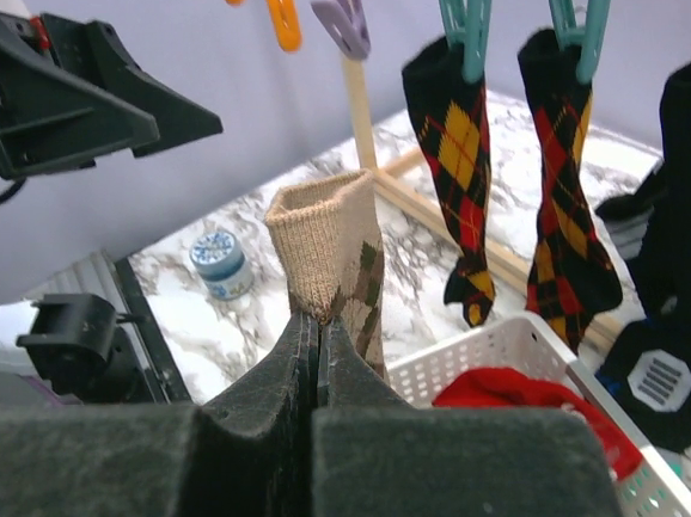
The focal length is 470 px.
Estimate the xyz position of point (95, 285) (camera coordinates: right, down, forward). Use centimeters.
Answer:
(-38.0, 4.2, 70.1)

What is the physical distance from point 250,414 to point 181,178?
76.1 centimetres

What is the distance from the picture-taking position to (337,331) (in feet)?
0.405

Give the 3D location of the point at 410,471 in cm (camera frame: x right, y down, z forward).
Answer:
(0.4, 1.4, 3.0)

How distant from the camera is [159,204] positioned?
774 millimetres

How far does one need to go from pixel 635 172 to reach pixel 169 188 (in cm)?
70.7

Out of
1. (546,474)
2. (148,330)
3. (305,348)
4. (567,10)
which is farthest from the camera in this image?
(148,330)

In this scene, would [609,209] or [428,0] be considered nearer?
[609,209]

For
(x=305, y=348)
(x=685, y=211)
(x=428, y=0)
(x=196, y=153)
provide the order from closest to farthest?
1. (x=305, y=348)
2. (x=685, y=211)
3. (x=196, y=153)
4. (x=428, y=0)

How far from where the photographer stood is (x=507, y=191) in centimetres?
68.0

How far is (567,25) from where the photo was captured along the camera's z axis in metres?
0.243

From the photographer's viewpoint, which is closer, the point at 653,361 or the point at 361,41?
the point at 361,41

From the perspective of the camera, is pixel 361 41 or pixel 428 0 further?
pixel 428 0

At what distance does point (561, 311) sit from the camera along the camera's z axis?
15.56 inches

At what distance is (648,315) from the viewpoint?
0.459 metres

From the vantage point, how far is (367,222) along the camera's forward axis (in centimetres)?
16.3

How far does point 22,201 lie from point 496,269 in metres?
0.656

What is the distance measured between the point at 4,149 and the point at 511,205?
586mm

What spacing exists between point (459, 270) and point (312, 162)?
527mm

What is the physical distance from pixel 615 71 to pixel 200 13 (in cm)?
60.4

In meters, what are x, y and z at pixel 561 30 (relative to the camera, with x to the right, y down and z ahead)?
(0.112, -0.119, 0.244)

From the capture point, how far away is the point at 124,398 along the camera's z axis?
52.6cm

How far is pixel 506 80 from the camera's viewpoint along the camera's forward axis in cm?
86.0
